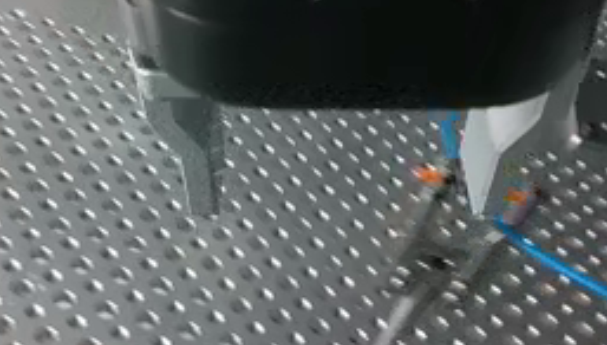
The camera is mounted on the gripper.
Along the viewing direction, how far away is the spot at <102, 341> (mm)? Around 326 millimetres
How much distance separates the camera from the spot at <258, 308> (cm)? Around 35.4 centimetres
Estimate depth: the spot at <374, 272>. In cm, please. Around 38.4 centimetres
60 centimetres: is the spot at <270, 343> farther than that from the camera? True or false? False
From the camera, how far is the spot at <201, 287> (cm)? Around 35.5 centimetres
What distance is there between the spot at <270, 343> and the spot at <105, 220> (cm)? Around 10.6 centimetres
